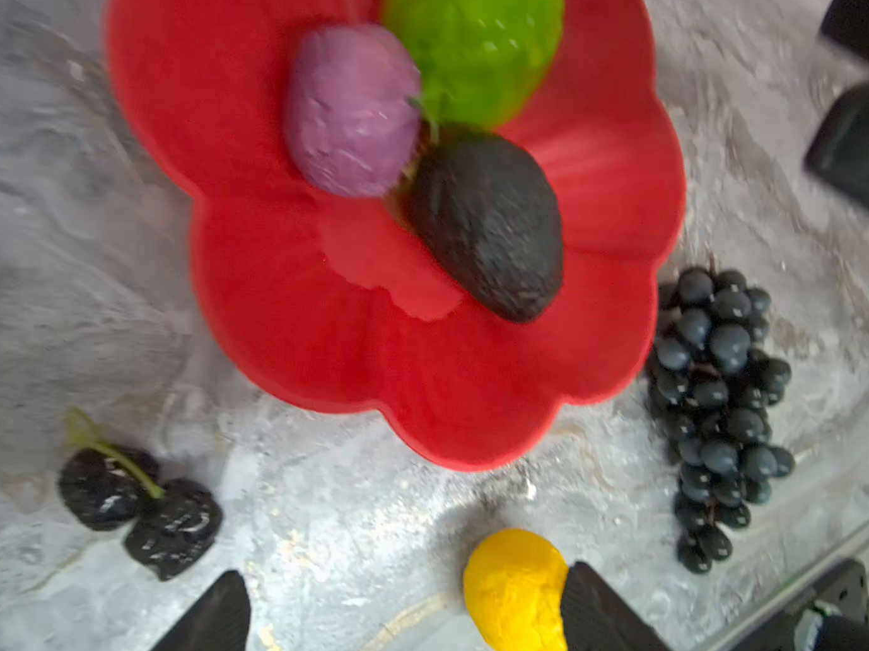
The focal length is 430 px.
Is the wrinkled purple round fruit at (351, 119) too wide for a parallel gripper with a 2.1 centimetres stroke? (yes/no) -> Yes.
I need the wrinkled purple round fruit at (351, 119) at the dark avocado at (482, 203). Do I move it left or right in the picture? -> Right.
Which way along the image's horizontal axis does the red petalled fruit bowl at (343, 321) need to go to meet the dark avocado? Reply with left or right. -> Right.
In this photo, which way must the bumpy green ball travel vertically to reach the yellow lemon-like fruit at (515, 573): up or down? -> Down.
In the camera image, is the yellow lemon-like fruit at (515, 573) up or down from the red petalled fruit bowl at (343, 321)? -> Down.
